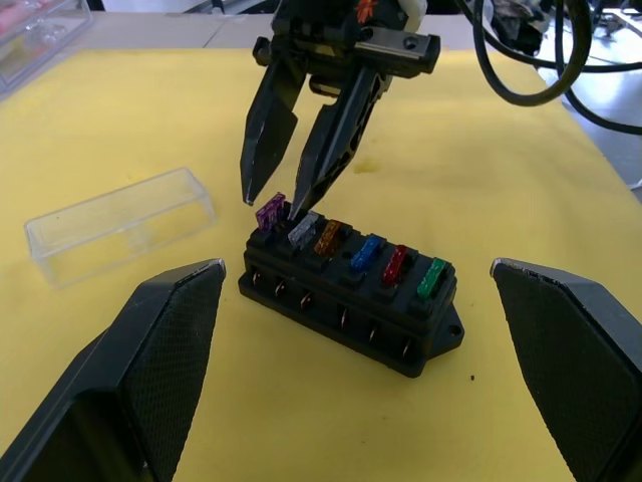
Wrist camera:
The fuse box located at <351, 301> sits 0.156 m from the camera.
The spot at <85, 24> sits 0.594 m from the camera.
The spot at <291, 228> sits 0.179 m from the camera.
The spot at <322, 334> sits 0.173 m from the camera.
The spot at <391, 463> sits 0.132 m from the camera.
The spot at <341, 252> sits 0.170 m from the camera.
